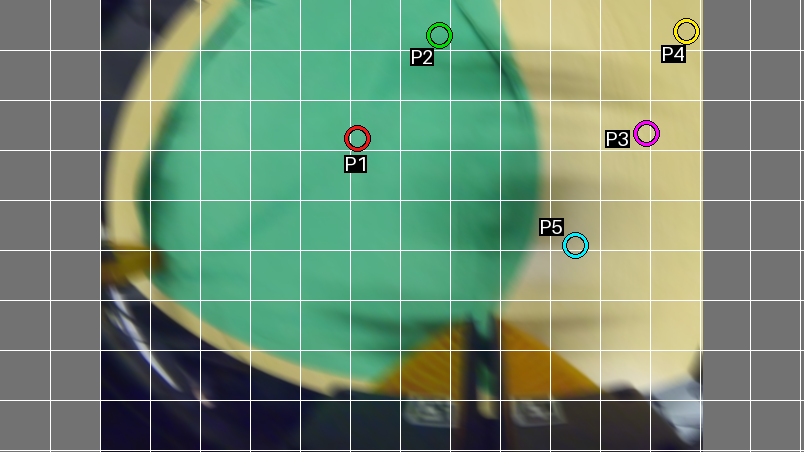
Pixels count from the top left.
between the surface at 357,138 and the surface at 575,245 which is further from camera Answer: The surface at 357,138
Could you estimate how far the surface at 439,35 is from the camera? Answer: 13.4 centimetres
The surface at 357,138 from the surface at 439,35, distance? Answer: 8.7 centimetres
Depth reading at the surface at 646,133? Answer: 10.4 centimetres
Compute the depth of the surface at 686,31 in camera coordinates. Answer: 7.8 centimetres
